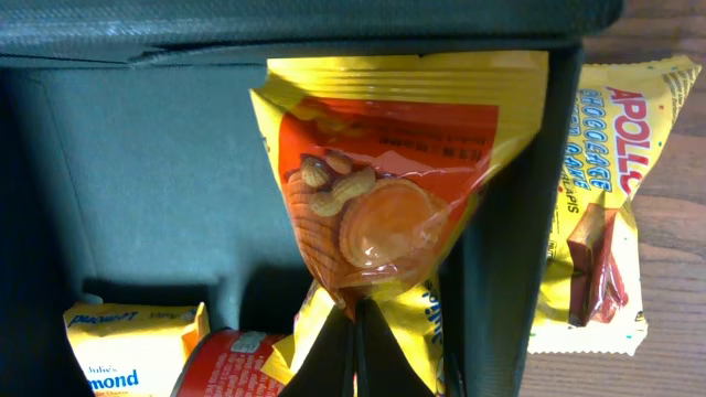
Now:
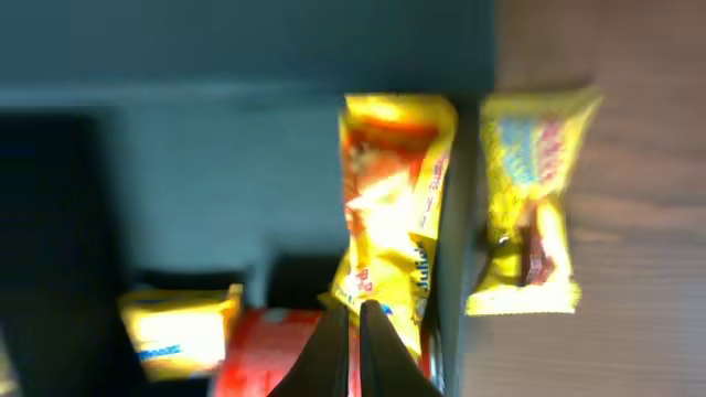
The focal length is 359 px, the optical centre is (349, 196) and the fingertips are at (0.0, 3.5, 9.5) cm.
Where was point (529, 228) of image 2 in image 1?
[598, 247]
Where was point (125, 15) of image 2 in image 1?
out of view
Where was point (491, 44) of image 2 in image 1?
out of view
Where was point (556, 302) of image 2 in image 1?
[621, 344]
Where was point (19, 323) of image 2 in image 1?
out of view
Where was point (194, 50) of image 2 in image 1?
out of view
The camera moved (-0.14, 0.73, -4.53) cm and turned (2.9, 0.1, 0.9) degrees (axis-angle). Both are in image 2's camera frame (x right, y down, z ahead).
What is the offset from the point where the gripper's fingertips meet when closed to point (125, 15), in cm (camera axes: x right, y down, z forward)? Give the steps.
In image 1: out of view, so can't triangulate
Depth by eye ≈ 11.3 cm
Right of the camera ≈ -7.2 cm
Down from the camera ≈ -5.8 cm
Offset = (right, down, depth) - fingertips = (-7.2, -5.8, 11.3) - (0.0, 3.5, 9.5) = (-7.2, -9.3, 1.8) cm
Between the fingers? no
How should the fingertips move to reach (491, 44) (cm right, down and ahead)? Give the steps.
In image 1: out of view, so can't triangulate
Depth by eye ≈ 9.8 cm
Right of the camera = (x - centre x) · depth / focal length = (491 - 349) · 9.8 / 359 = 3.9 cm
Down from the camera = (y - centre y) · depth / focal length = (44 - 196) · 9.8 / 359 = -4.1 cm
Offset = (right, down, depth) - fingertips = (3.9, -4.1, 9.8) - (0.0, 3.5, 9.5) = (3.9, -7.6, 0.3) cm
Between the fingers? no
